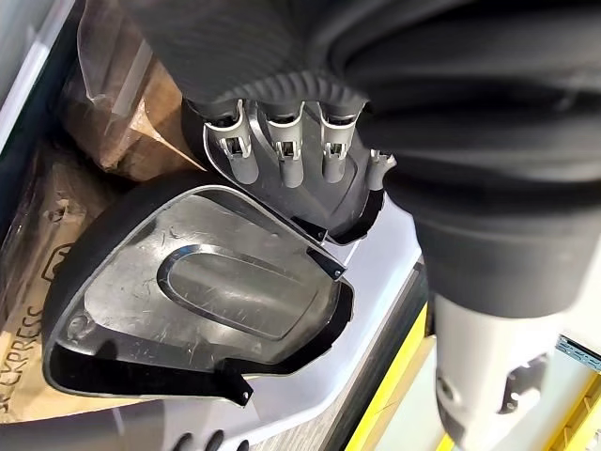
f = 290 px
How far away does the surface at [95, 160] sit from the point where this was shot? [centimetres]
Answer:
around 19.8 cm
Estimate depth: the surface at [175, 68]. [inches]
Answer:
around 3.2 in
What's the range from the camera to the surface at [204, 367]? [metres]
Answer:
around 0.267 m
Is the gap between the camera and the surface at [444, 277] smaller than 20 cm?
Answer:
yep
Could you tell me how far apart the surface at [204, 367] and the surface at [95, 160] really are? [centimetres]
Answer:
around 18.8 cm
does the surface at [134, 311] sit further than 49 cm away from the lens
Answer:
nope
